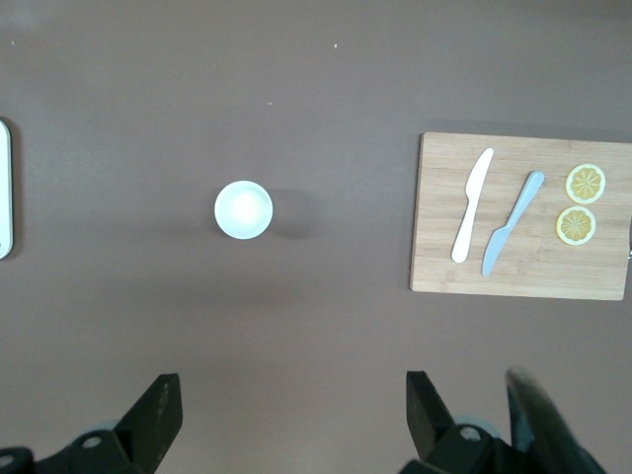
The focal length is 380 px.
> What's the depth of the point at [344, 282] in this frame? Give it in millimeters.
About 593 mm.
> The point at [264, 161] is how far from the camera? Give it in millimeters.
575 mm.
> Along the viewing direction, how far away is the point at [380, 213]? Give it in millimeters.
Approximately 582 mm.
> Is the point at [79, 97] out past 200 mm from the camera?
Yes
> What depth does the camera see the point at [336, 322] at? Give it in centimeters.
Its depth is about 60.0 cm.
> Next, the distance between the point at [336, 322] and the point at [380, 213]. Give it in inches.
Somewhere around 7.2 in.
